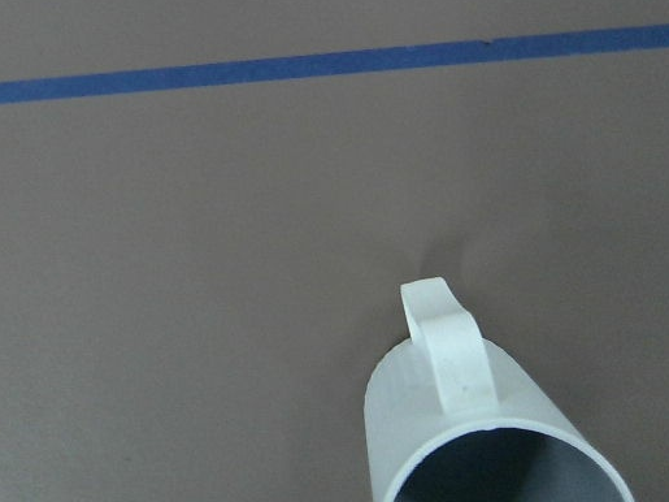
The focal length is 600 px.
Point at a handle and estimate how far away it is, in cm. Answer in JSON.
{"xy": [443, 329], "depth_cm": 20.3}
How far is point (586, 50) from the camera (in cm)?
26.2
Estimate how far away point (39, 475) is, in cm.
30.6
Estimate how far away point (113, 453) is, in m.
0.30
